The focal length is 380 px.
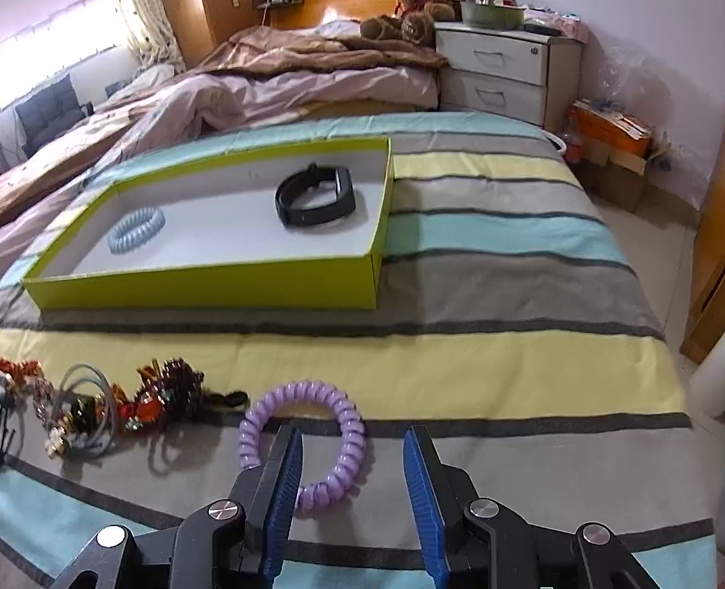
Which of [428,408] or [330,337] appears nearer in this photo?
[428,408]

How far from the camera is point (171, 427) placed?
0.15 m

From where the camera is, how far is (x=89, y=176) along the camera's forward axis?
596 mm

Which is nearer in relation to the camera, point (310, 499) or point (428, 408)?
point (310, 499)

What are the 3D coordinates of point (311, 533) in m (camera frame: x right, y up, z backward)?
(-0.018, -0.083, -0.113)

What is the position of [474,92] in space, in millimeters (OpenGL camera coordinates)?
(376, 690, -1115)

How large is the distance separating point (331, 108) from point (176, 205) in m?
0.82

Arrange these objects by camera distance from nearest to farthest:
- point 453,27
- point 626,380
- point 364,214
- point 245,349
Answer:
1. point 626,380
2. point 245,349
3. point 364,214
4. point 453,27

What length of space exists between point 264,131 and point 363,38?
110.3 centimetres

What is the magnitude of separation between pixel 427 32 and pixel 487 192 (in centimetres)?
114.8

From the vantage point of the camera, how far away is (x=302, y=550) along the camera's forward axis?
0.11 meters

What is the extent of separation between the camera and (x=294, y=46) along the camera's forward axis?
119.1 cm

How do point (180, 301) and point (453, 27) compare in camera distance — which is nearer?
point (180, 301)

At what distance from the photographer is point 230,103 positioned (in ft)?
2.72

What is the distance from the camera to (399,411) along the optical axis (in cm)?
14.7

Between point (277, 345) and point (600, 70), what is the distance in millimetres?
1547

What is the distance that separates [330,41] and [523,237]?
1391 mm

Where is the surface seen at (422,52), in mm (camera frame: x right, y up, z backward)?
(209, 838, -1103)

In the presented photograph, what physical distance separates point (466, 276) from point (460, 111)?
1226 millimetres

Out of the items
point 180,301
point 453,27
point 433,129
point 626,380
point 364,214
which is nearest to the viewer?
point 626,380

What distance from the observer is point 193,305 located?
0.661 ft

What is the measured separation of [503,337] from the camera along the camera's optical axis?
0.17 meters

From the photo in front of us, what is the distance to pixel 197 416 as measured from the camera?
0.503ft
